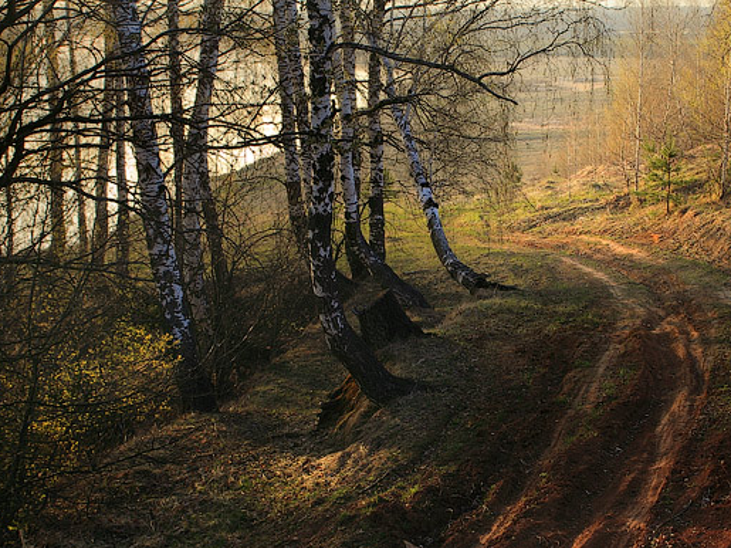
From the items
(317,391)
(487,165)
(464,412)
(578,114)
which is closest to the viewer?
(464,412)

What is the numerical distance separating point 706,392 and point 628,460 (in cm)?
215

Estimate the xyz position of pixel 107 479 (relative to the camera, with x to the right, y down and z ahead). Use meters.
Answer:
(-2.83, 2.30, 10.08)

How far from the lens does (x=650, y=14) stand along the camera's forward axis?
1253 inches

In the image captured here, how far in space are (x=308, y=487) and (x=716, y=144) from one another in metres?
26.5

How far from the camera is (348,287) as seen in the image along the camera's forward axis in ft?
56.2

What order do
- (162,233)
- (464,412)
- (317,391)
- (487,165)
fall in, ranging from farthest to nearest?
1. (487,165)
2. (317,391)
3. (464,412)
4. (162,233)

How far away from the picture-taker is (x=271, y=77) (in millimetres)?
16305

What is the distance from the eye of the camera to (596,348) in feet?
41.6

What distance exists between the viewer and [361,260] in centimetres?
1706

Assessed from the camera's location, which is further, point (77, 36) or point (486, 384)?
point (77, 36)

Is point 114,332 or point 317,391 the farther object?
point 317,391

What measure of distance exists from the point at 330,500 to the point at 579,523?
264 centimetres

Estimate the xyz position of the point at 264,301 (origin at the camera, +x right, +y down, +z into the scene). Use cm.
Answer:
(-169, 47, 1504)

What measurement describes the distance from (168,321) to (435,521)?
5.36 m

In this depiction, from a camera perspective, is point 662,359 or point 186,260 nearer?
point 662,359

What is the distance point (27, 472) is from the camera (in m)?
9.36

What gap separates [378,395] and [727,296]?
826cm

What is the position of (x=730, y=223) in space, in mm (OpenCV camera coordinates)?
(9834, -1347, 20793)

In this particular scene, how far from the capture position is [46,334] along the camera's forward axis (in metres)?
6.92

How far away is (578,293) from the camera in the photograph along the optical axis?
16.6 metres

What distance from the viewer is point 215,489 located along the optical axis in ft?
31.9

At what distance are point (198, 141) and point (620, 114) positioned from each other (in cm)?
3298
